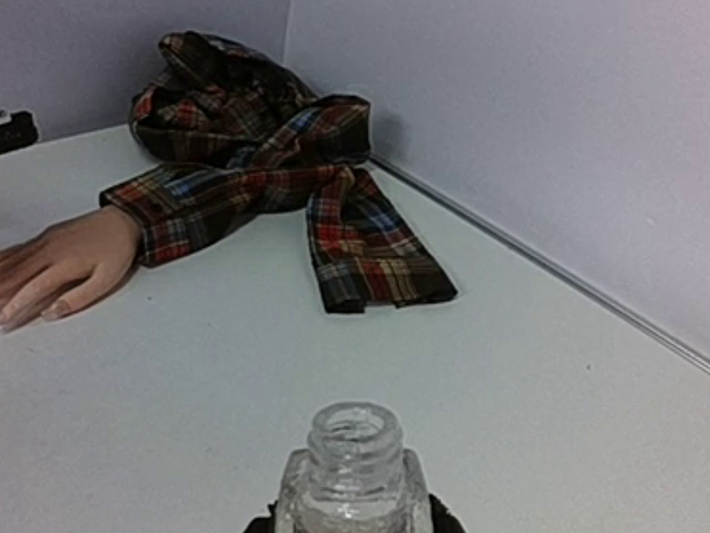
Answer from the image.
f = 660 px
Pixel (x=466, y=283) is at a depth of 66.0 centimeters.
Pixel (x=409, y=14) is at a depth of 78.6 centimeters.
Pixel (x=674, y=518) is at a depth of 44.1 centimeters.
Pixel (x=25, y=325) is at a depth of 50.2 centimeters.
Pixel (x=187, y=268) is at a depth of 60.7 centimeters.
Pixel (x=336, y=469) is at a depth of 8.0 centimeters.
